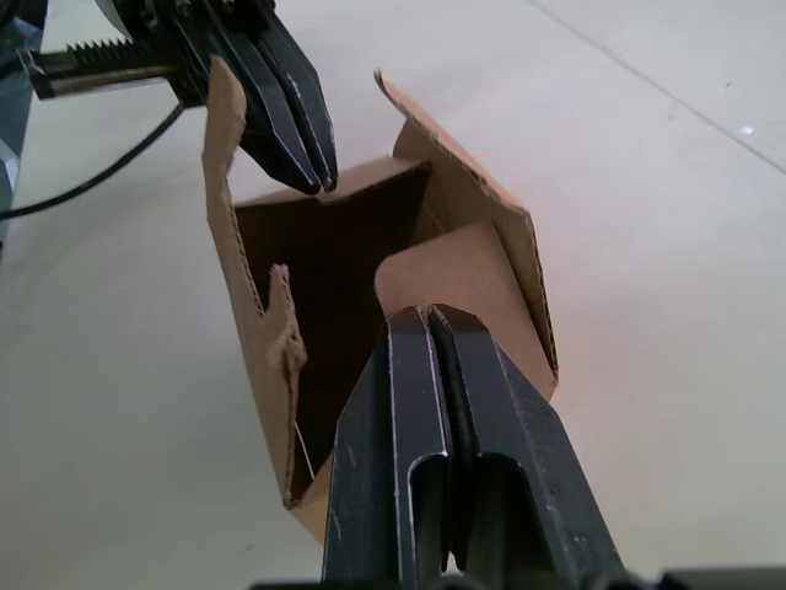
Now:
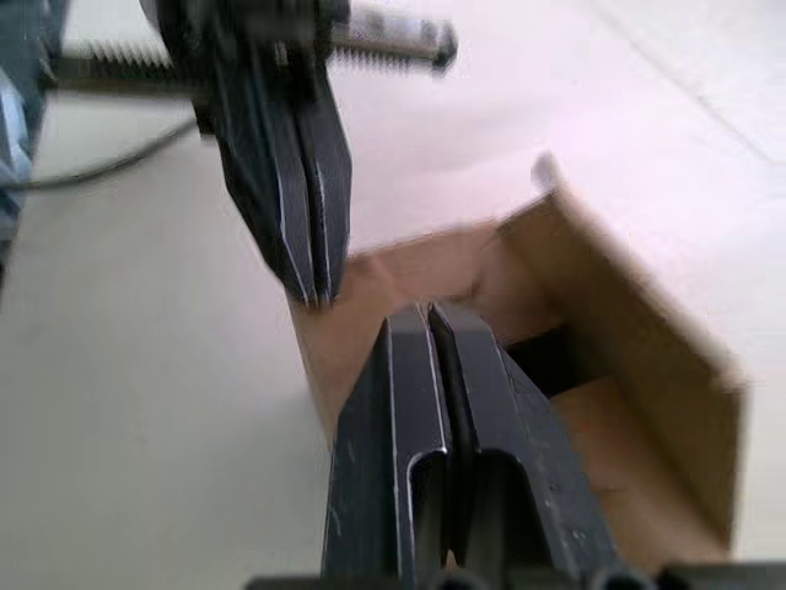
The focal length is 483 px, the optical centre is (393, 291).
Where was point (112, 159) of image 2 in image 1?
[77, 180]
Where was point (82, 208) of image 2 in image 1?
[54, 225]
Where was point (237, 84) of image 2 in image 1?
moved
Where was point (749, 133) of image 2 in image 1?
[652, 67]
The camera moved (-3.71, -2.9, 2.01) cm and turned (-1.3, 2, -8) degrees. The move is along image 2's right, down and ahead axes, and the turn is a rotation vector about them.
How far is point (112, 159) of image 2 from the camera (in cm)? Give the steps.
In image 1: (77, 180)
Lens distortion: small
Without the rotation = (77, 180) rotated by (1.3, -2, 8) degrees = (70, 120)
Shift in x = 70 - 112 = -42 px
Pixels from centre = 70 - 393 = -323 px
Depth = (focal length × move right - pixels from centre × move ahead) / shift = (483 × (-3.71) - (-323) × 2.01) / (-42) = (-1791.93 - (-649.23)) / (-42) = -1142.7 / (-42) = 27.2 cm
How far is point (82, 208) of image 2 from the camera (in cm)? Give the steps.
In image 1: (54, 225)
Lens distortion: small
Without the rotation = (54, 225) rotated by (1.3, -2, 8) degrees = (40, 163)
Shift in y = 163 - 208 = -45 px
Pixels from centre = 163 - 291 = -128 px
Depth = (focal length × move down - pixels from centre × move ahead) / shift = (483 × (-2.9) - (-128) × 2.01) / (-45) = (-1400.7 - (-257.28)) / (-45) = -1143.42 / (-45) = 25.4 cm
